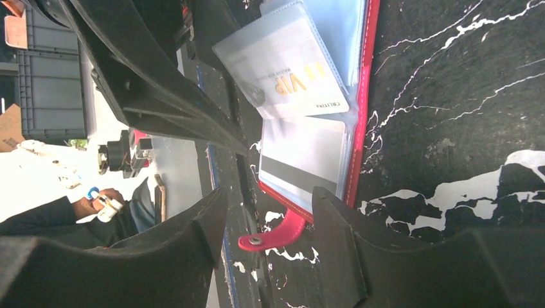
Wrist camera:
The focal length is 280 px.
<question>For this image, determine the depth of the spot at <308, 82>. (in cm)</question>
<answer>I'd estimate 15.7 centimeters.</answer>
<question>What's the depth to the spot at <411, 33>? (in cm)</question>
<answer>Maybe 12.6 centimeters.</answer>
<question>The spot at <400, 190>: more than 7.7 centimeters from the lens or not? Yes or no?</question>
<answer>yes</answer>
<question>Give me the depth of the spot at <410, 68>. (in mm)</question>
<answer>Roughly 128 millimeters from the viewpoint.</answer>
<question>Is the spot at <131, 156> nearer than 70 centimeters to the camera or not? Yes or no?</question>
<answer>no</answer>
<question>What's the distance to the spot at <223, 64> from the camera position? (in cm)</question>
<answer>Its depth is about 20.0 centimeters.</answer>
